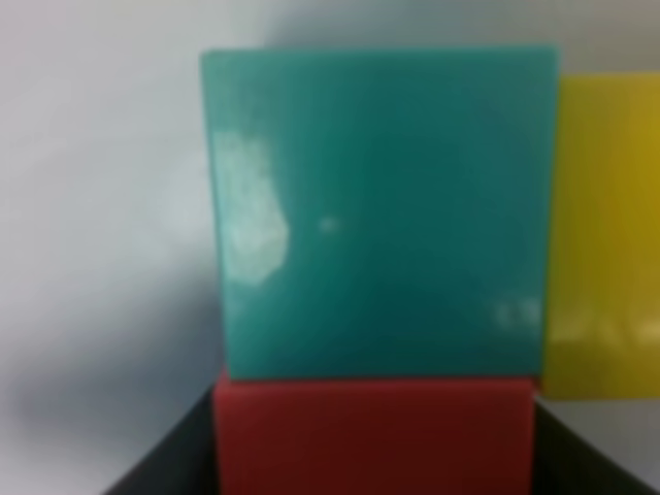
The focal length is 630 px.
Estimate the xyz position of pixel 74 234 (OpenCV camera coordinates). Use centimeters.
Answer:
(-4.6, -0.2, 11.3)

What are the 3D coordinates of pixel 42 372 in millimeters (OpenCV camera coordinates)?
(-54, 23, 119)

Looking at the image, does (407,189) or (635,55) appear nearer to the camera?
(407,189)

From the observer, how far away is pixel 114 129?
0.358ft

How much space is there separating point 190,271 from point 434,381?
0.169ft

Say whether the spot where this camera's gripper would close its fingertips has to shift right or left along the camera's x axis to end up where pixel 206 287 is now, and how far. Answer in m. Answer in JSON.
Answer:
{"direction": "left", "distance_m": 0.025}

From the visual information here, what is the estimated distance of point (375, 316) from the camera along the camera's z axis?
3.26 inches

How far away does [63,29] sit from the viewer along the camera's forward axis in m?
0.106

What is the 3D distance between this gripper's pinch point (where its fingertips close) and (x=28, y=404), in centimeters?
6.0

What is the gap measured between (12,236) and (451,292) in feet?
0.262

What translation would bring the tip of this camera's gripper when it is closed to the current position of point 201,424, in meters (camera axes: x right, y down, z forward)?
(-0.022, -0.003, -0.024)

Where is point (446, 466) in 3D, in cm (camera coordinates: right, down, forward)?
(1.6, 3.0, 8.6)

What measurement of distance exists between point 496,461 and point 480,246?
0.030 metres

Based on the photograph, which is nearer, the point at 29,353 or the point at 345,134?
the point at 345,134

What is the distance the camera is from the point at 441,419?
0.278 feet

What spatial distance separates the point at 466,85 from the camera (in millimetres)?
77

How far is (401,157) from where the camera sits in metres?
0.079

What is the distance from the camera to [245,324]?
84 mm

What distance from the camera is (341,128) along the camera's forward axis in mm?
78

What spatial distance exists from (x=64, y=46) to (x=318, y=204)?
2.29 inches

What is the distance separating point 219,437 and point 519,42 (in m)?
0.078

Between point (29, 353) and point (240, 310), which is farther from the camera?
point (29, 353)

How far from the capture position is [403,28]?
4.14 inches

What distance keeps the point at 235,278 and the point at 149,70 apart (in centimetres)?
4.6
